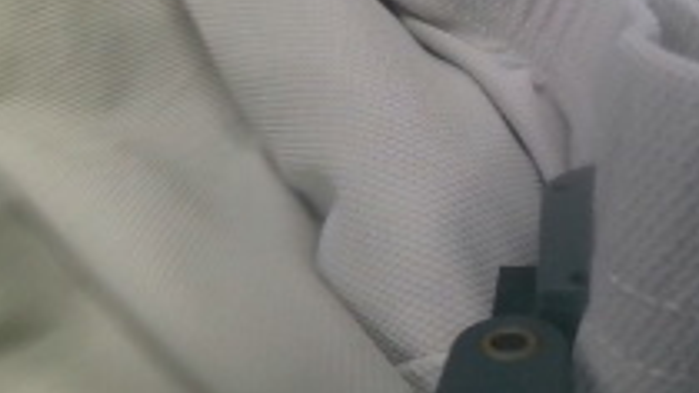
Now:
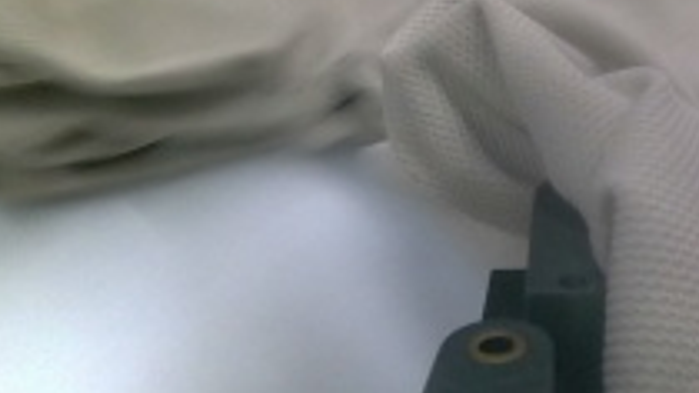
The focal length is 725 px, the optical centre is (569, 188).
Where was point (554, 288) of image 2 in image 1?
on the gripper
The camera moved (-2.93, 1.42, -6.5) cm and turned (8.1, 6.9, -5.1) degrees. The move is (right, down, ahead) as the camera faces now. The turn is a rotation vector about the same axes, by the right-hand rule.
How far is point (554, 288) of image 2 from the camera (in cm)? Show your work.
In image 1: it moves with the camera, so can't triangulate
Estimated depth ≈ 8.2 cm
